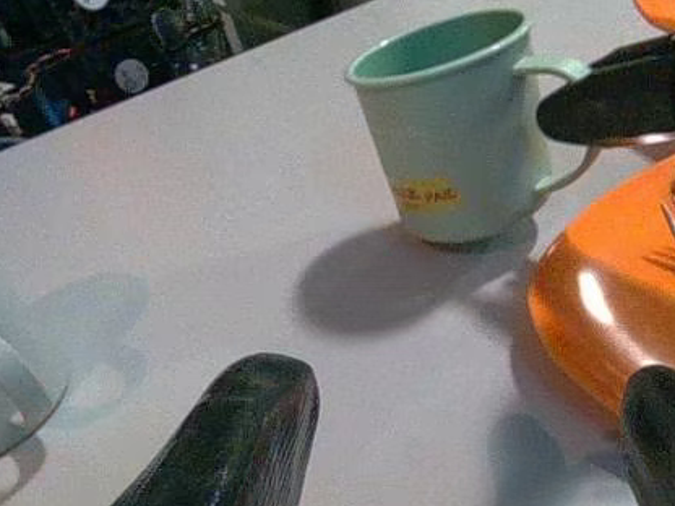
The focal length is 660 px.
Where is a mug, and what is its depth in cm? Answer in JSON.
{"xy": [447, 91], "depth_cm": 25.0}
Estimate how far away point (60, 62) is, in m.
0.84
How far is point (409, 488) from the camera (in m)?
0.22
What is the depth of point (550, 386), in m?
0.24
